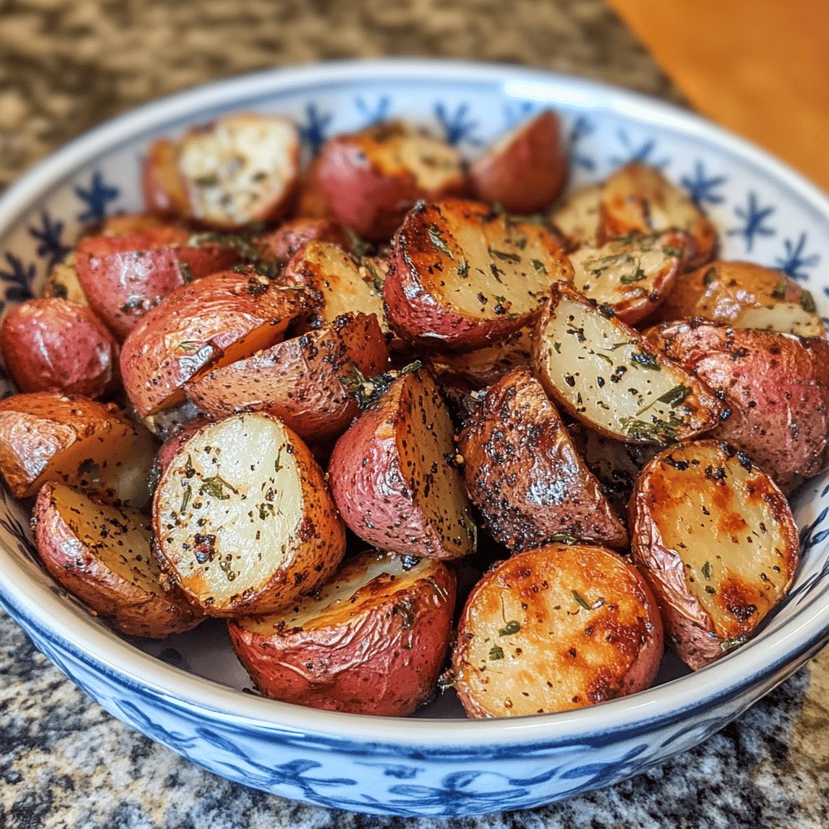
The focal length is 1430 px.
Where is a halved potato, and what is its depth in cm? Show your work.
Pixel: (356, 638)
Edges: (248, 671), (452, 609)
Size in pixels = √((452 - 248)² + (671 - 609)²) = 213 px
Physical size ≈ 4.5 cm
Depth = focal length × physical size / size in pixels = 1430 × 4.5 / 213 = 30.2 cm
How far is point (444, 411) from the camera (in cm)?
33.2
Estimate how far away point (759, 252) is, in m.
0.418
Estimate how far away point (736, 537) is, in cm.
31.7
